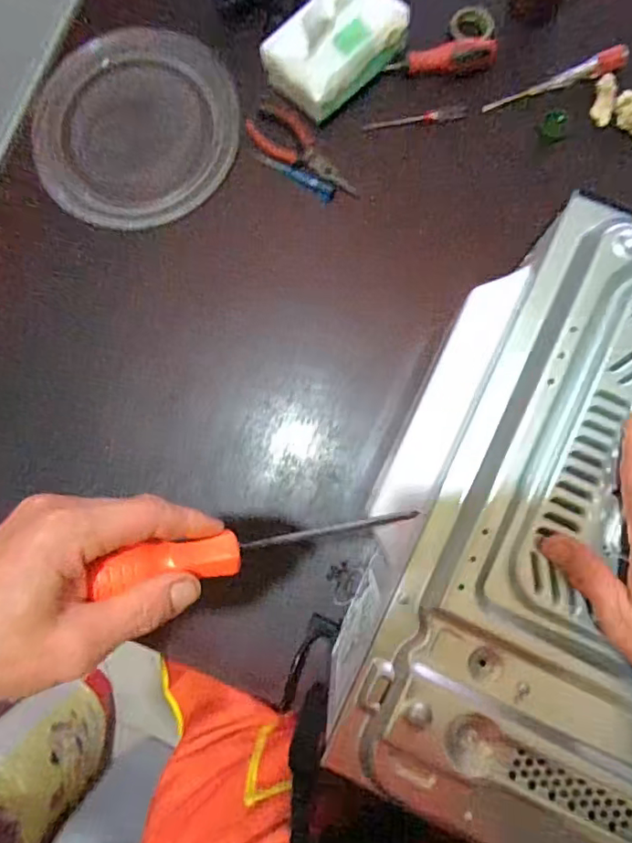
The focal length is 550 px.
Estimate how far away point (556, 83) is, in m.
0.640
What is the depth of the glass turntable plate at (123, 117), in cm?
68.5
